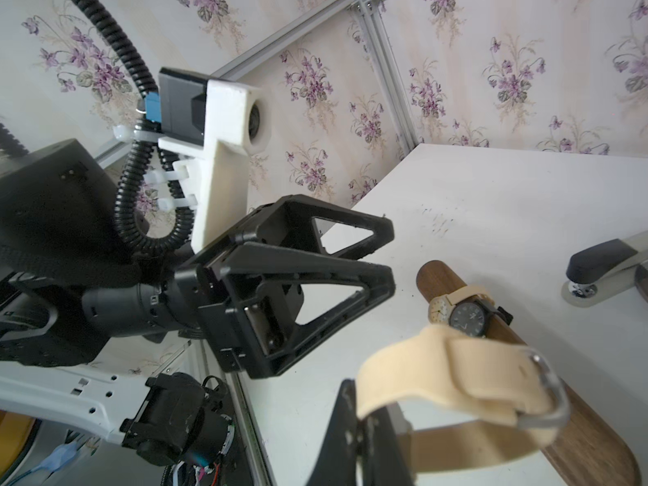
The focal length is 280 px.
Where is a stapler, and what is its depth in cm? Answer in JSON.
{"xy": [601, 269], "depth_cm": 30.8}
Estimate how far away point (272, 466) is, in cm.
37.8
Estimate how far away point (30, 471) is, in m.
0.535
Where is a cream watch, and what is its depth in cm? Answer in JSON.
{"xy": [489, 379], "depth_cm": 6.8}
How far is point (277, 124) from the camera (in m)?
0.656
